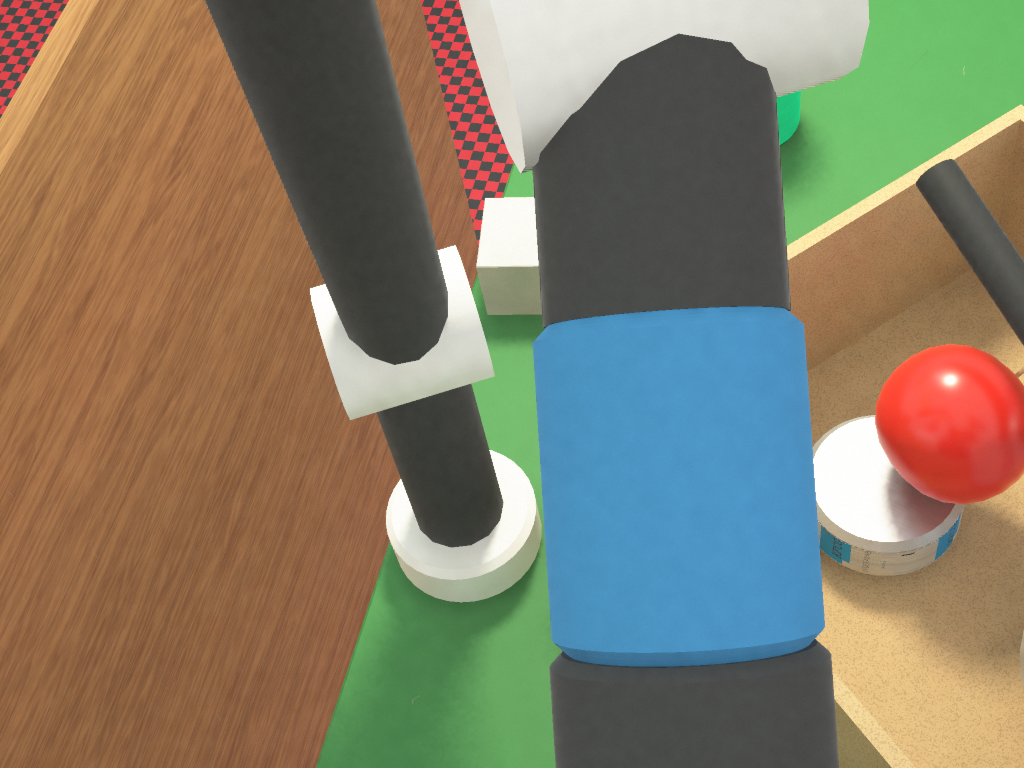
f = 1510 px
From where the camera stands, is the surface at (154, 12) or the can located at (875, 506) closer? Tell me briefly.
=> the can located at (875, 506)
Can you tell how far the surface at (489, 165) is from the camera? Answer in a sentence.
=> The camera is 2255 mm from the surface at (489, 165).
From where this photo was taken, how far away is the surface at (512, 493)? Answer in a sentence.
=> Its depth is about 827 mm.
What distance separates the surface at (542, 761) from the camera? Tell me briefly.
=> 775 mm.
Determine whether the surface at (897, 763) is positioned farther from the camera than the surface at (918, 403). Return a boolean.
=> False
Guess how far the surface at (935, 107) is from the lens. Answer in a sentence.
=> It's roughly 992 mm from the lens.
